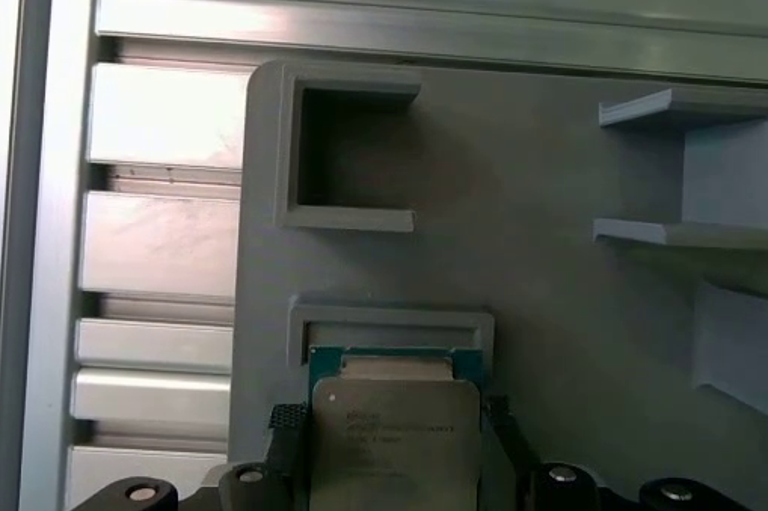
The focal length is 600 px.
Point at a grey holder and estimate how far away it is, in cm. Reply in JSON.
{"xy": [737, 178], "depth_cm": 16.0}
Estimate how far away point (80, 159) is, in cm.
18.6
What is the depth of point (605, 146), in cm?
18.4
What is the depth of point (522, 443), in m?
0.130
